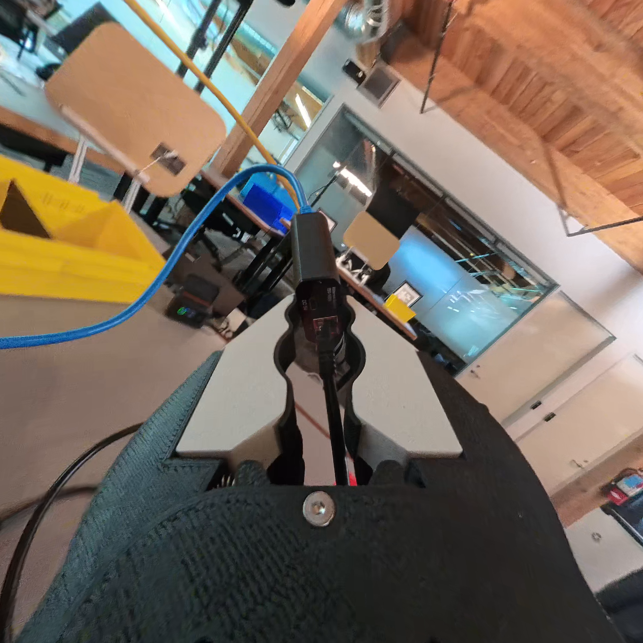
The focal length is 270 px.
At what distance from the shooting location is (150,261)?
511 millimetres

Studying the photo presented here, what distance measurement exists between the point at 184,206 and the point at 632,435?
242.22 inches

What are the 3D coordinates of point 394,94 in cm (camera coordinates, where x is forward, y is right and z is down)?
(348.9, 94.2, -293.0)

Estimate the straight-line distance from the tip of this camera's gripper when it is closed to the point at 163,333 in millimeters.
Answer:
469

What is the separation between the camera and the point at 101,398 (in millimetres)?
343

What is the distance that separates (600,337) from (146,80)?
500.6 cm

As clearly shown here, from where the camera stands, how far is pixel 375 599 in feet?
0.131

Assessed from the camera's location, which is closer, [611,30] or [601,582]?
[611,30]

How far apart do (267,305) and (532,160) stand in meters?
3.593

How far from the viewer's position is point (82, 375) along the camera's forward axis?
348 mm

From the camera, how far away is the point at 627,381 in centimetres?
348.7

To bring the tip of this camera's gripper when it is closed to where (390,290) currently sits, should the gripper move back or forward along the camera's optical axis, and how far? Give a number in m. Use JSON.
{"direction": "forward", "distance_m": 3.816}

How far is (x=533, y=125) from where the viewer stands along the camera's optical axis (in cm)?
311.9

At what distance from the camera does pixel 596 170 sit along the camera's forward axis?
301.5cm

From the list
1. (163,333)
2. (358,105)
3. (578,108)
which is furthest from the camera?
(358,105)

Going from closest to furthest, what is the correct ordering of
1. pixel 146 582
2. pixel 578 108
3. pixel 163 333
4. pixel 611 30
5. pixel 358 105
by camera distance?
pixel 146 582 → pixel 163 333 → pixel 611 30 → pixel 578 108 → pixel 358 105

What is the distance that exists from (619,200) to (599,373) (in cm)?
212.7

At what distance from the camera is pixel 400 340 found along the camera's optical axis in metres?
0.100

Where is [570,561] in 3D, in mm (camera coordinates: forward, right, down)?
(47, 43, 41)

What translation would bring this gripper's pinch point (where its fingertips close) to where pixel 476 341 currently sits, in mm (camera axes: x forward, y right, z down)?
(3709, 2213, 294)

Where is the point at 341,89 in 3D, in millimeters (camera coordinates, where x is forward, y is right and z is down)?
(3597, 266, -3092)

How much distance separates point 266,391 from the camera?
0.079 m

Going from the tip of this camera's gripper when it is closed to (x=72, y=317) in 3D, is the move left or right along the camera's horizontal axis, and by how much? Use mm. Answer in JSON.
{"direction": "left", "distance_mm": 372}

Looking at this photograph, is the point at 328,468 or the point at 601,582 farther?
the point at 601,582

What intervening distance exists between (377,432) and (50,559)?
32.4cm

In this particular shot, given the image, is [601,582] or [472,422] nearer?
[472,422]

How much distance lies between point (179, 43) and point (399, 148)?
3.479 meters
